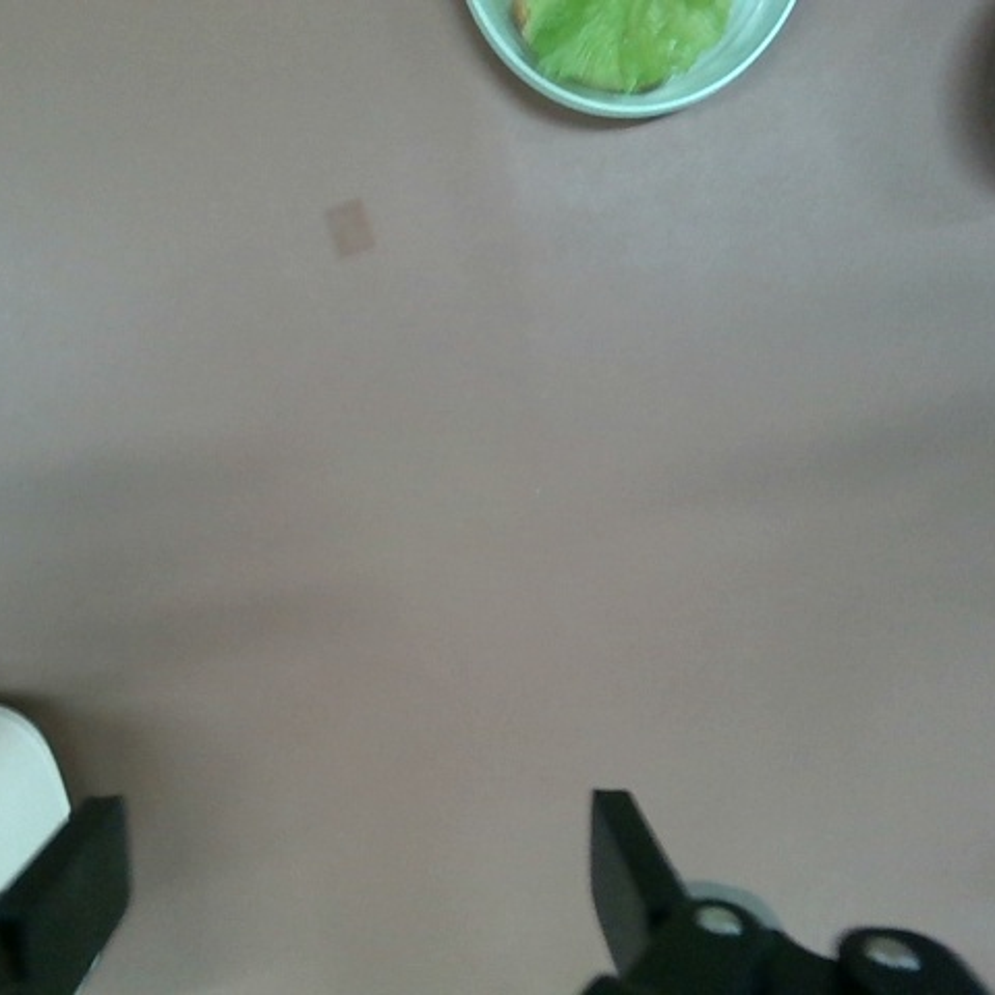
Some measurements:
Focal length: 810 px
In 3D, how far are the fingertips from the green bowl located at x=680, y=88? Distance from the fingertips to the green bowl: 44.9cm.
